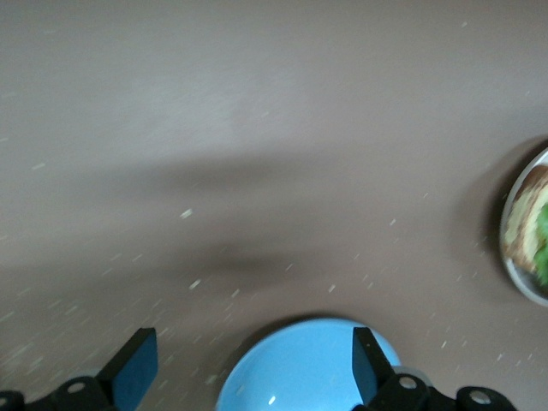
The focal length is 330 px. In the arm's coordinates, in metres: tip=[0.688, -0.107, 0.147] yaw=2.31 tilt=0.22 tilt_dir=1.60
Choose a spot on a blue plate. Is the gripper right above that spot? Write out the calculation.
Blue plate: pixel (297, 370)
Spot straight below the gripper: (237, 236)
Gap right in the image ≈ 0.056 m
Gap up in the image ≈ -0.152 m
Image right, in the arm's axes = (cos(yaw), sin(yaw)) = (cos(2.31), sin(2.31)) = (-0.674, 0.739)
Image up, in the arm's axes = (-sin(yaw), cos(yaw)) = (-0.739, -0.674)
Move = gap right × image right + gap up × image up = 0.056 × (-0.674, 0.739) + (-0.152) × (-0.739, -0.674) = (0.075, 0.144) m
Target = tip + move = (0.688, -0.107) + (0.075, 0.144) = (0.763, 0.037) m
Length of the move = √(0.075² + 0.144²) = 0.162 m
Lined up (within 0.02 m)? 0.162 ≥ 0.02, so no
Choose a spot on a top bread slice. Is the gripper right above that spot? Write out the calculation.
Top bread slice: pixel (522, 244)
Spot straight below the gripper: (237, 236)
Gap right in the image ≈ 0.270 m
Gap up in the image ≈ -0.012 m
Image right, in the arm's axes = (cos(yaw), sin(yaw)) = (cos(2.31), sin(2.31)) = (-0.674, 0.739)
Image up, in the arm's axes = (-sin(yaw), cos(yaw)) = (-0.739, -0.674)
Move = gap right × image right + gap up × image up = 0.270 × (-0.674, 0.739) + (-0.012) × (-0.739, -0.674) = (-0.173, 0.208) m
Target = tip + move = (0.688, -0.107) + (-0.173, 0.208) = (0.515, 0.101) m
Length of the move = √((-0.173)² + 0.208²) = 0.271 m
Lined up (within 0.02 m)? 0.271 ≥ 0.02, so no
